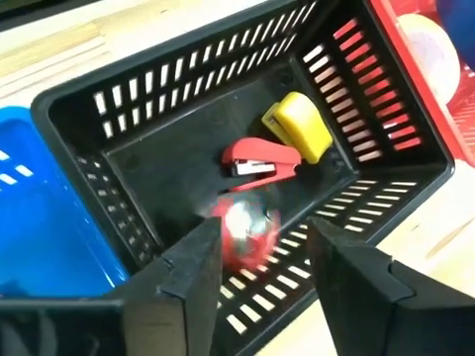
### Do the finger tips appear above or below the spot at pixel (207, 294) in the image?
above

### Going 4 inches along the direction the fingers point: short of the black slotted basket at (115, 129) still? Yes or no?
no

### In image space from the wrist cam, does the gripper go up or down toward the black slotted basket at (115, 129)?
up

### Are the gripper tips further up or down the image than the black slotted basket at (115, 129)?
down

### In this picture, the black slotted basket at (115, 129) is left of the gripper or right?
left

